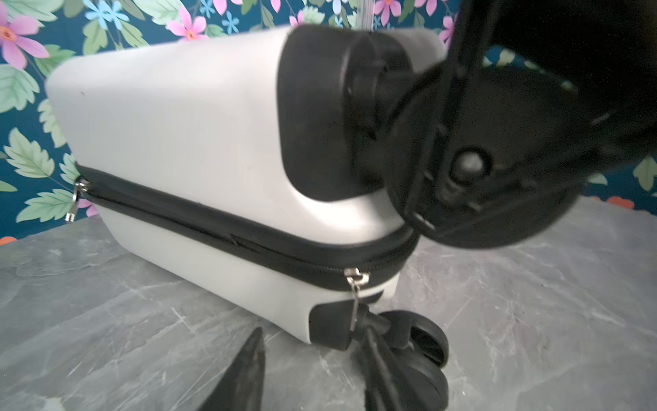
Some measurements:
(1) distance from camera to the surface at column 412, row 389? A rough figure will do.
Solution: 6 centimetres
(2) Report the point-to-point distance between the surface at column 61, row 170 and the surface at column 141, row 113. A rough figure will do.
Solution: 38 centimetres
(3) nearer the camera? the surface at column 437, row 305 or the surface at column 258, row 231
Solution: the surface at column 258, row 231
(4) Is it the surface at column 388, row 375 or the surface at column 154, row 63 that's farther from the camera?
Solution: the surface at column 154, row 63
